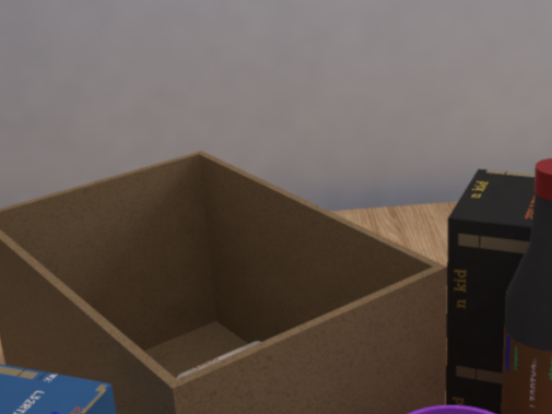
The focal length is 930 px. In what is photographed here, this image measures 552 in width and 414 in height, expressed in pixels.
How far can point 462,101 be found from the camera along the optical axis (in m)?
1.094

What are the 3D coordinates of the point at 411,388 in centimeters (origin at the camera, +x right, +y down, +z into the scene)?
(8.8, 11.8, 60.3)

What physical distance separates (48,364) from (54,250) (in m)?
0.120

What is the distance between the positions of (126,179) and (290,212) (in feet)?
0.491

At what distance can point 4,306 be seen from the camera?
2.348 ft

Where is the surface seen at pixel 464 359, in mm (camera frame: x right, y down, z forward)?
(141, 115, 691)

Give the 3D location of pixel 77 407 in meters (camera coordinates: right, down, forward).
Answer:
(-0.086, 0.087, 0.408)

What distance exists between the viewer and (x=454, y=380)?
0.702 m

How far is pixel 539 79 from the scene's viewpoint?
42.79 inches

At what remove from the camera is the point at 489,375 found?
0.687 m

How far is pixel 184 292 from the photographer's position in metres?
0.843

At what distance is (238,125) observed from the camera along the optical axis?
3.592 ft

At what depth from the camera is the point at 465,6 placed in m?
1.049

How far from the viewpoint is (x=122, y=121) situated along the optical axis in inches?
42.82
